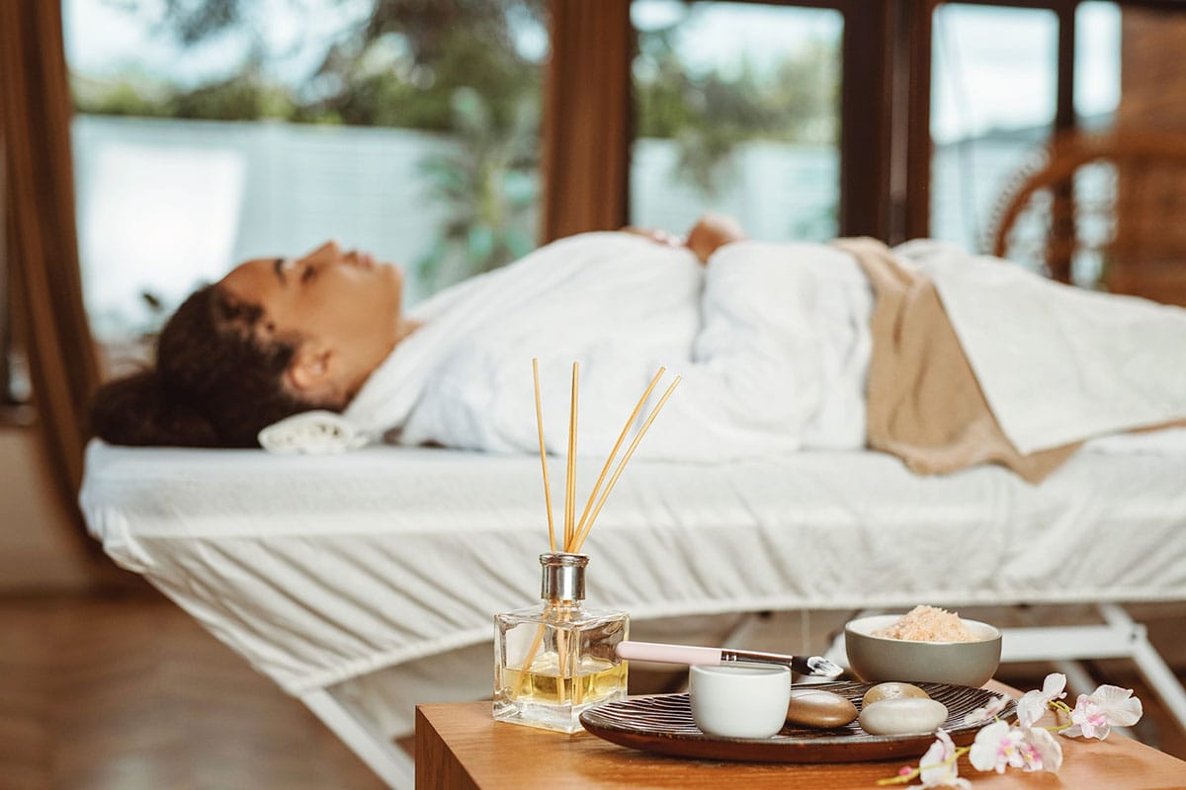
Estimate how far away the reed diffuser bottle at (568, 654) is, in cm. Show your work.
Edge pixels: (560, 552), (560, 732)
Real size ≈ 14.1 cm
Size in the image = 732 - 552 = 180 px
Focal length ≈ 1280 px
Depth = focal length × real size / size in the image = 1280 × 14.1 / 180 = 100.3 cm
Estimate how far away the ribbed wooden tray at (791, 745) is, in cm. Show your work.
Edge pixels: (580, 721), (991, 721)
Real size ≈ 29.2 cm
Size in the image = 991 - 580 = 411 px
Depth = focal length × real size / size in the image = 1280 × 29.2 / 411 = 90.9 cm
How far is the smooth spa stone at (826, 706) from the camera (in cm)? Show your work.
Edge pixels: (787, 708), (857, 713)
Real size ≈ 5.2 cm
Size in the image = √((857 - 787)² + (713 - 708)²) = 70 px
Depth = focal length × real size / size in the image = 1280 × 5.2 / 70 = 95.1 cm
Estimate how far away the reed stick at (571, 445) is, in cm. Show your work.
Edge pixels: (573, 364), (570, 552)
Real size ≈ 15.4 cm
Size in the image = √((573 - 570)² + (552 - 364)²) = 188 px
Depth = focal length × real size / size in the image = 1280 × 15.4 / 188 = 104.9 cm
